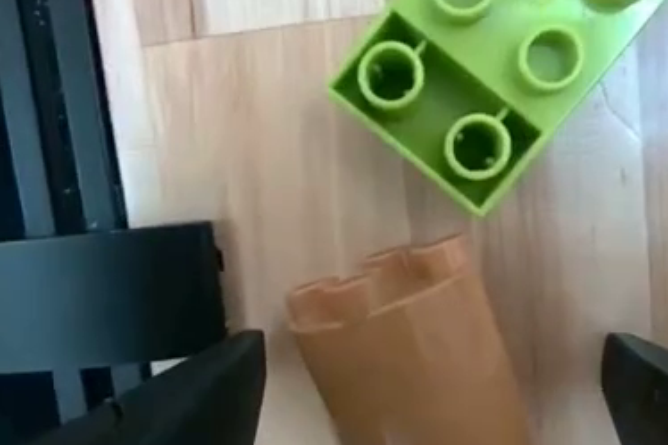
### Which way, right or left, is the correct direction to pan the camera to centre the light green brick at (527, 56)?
right

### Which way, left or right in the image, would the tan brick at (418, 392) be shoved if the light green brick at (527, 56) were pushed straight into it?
left

